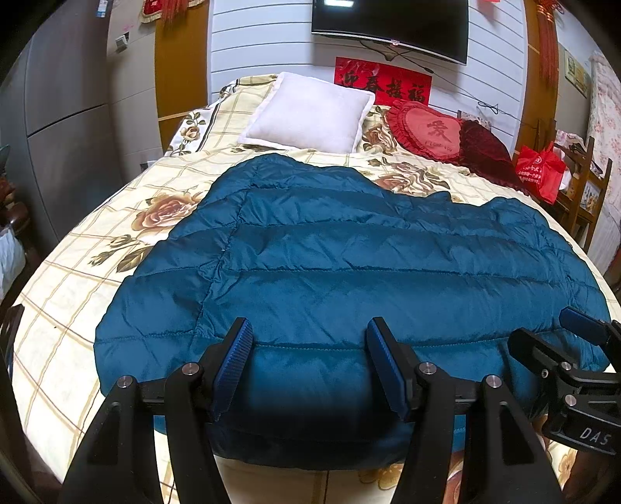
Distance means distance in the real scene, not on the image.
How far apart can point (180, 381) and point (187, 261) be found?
125 millimetres

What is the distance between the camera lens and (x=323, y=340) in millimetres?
126

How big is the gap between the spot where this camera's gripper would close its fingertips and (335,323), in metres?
0.01

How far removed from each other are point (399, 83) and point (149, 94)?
1357mm

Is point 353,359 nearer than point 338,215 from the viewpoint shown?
Yes

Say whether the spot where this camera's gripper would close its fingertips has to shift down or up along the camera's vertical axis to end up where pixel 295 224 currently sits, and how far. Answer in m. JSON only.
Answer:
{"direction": "up", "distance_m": 0.064}

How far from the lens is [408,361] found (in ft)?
0.26

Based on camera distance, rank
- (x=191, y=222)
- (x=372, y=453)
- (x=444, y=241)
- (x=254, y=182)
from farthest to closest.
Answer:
(x=254, y=182) → (x=191, y=222) → (x=444, y=241) → (x=372, y=453)

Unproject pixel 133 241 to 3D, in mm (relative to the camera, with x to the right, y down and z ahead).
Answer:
(-284, -30, 305)

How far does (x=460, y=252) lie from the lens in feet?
0.55

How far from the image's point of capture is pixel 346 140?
726 millimetres

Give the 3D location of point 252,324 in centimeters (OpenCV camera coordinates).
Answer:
(-3.5, 3.8, 13.4)

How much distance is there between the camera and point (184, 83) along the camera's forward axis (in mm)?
853

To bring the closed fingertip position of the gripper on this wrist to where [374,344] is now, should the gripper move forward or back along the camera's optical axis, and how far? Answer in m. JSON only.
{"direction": "back", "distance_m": 0.026}

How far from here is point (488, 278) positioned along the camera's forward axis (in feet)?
0.49

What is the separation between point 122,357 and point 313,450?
12.1 centimetres

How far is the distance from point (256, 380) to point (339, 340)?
4.9 cm

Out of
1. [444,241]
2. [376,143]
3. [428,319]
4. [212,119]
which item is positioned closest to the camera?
[428,319]

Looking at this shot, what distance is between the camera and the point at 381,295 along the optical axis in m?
0.14

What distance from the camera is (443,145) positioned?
35.13 inches

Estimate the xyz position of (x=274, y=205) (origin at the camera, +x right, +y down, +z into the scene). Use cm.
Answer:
(-3.3, -5.0, 21.2)

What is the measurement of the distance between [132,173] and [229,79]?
93.1cm

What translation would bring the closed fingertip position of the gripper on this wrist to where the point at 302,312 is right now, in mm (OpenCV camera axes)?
(-5, -4, 7)

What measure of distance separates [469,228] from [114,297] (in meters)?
0.32

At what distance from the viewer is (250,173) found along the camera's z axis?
0.25 meters

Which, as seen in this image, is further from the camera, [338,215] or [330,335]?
[338,215]

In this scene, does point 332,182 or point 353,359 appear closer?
point 353,359
